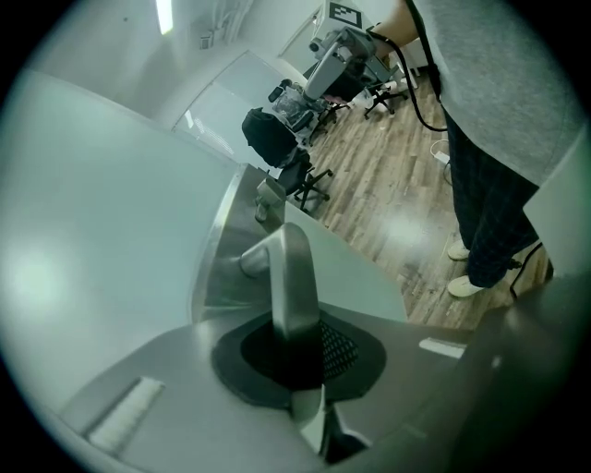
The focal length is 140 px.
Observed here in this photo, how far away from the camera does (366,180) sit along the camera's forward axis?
1.125 meters

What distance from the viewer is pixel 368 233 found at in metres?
0.952

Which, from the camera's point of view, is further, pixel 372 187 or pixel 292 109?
pixel 292 109

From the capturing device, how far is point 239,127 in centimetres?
210.2

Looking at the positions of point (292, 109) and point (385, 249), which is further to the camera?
point (292, 109)

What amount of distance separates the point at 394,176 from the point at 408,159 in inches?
8.32

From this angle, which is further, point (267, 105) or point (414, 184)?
point (267, 105)

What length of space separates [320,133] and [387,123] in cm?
126.8

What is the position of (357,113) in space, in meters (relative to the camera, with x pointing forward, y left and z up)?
(1.574, -0.932, 1.802)

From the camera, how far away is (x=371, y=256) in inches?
34.56

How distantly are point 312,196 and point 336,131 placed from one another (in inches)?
46.94

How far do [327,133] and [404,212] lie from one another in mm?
1921

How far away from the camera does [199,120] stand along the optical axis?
1809 mm

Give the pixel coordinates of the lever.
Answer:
[290, 269]

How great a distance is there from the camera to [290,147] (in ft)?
4.184

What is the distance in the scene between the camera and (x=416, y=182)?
78.4cm

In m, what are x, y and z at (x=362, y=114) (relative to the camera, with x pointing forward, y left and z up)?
(1.491, -0.955, 1.706)

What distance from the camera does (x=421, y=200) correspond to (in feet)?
2.386
